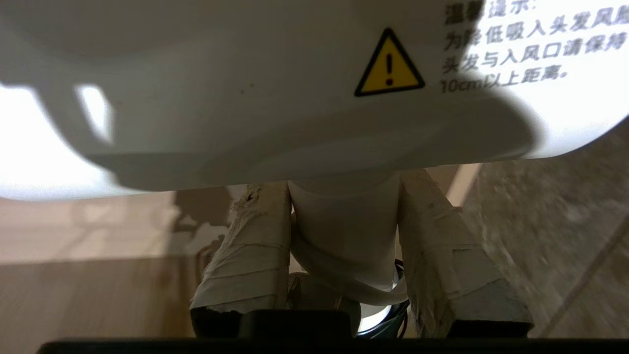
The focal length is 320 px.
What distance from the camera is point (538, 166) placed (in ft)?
0.933
